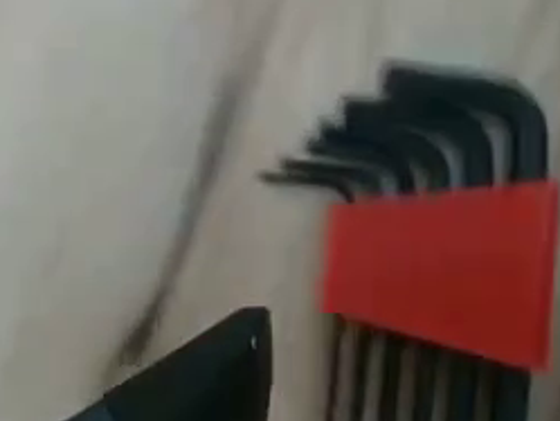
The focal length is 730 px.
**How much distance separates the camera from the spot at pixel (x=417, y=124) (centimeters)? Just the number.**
12.1

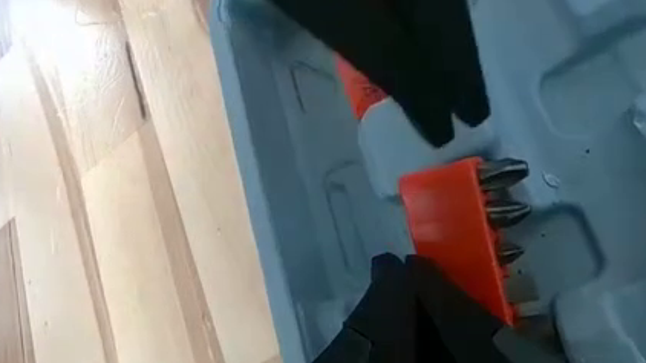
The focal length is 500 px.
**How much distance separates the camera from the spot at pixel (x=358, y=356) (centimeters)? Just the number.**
6.4

